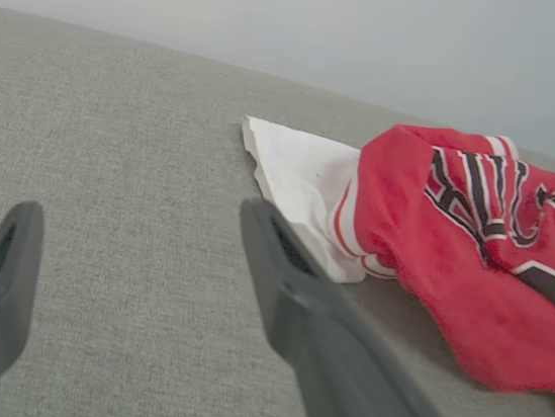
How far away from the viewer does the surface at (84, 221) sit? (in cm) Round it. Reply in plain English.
25 cm or so.
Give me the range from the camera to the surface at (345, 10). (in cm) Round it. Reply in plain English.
Somewhere near 59 cm.
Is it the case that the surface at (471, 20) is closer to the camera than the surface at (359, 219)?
nope
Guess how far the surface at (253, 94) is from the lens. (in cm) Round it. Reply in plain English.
Estimated at 41 cm.
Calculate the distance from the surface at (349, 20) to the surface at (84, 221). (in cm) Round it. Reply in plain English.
approx 46 cm
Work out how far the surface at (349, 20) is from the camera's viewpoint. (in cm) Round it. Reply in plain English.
I'd say 60 cm.
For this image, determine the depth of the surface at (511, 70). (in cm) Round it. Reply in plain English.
68 cm from the camera.
